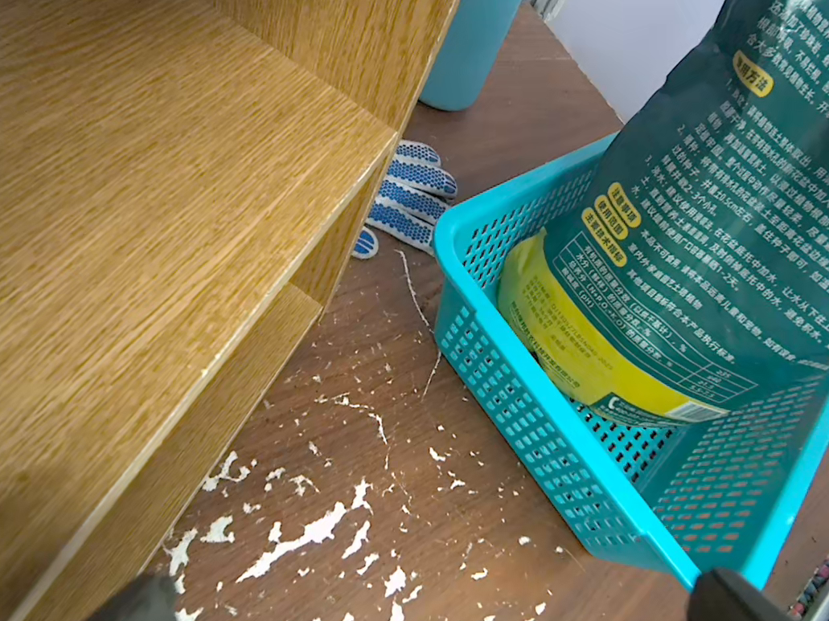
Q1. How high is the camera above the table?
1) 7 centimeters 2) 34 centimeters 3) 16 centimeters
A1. 2

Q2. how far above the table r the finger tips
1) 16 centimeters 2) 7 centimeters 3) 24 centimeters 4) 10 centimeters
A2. 3

